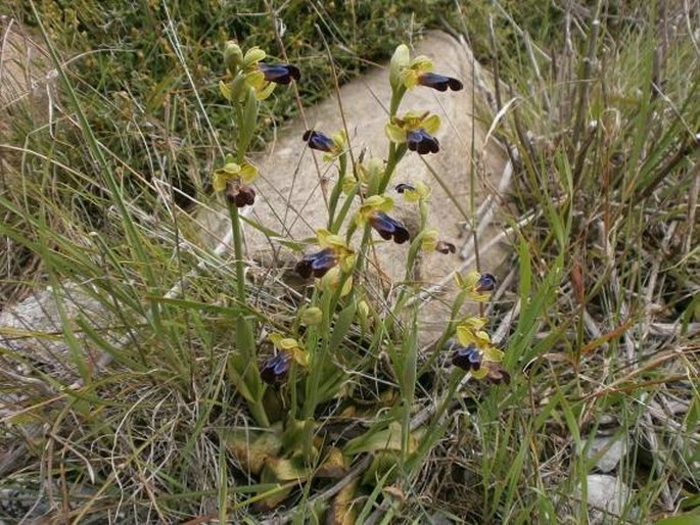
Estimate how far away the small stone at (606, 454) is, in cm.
44.6
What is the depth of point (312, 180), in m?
0.596
